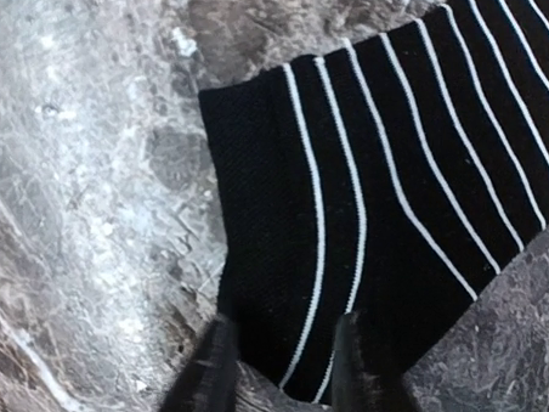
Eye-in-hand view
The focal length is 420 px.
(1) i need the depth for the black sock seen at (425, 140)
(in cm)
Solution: 10.2 cm or so.
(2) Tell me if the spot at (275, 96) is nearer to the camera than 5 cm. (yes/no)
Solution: no
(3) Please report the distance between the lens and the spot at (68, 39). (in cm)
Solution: Roughly 9.3 cm.
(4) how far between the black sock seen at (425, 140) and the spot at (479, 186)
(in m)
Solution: My estimate is 0.021 m.
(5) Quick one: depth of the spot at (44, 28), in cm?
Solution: The depth is 9.2 cm.
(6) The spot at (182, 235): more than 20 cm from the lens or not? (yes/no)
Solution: no
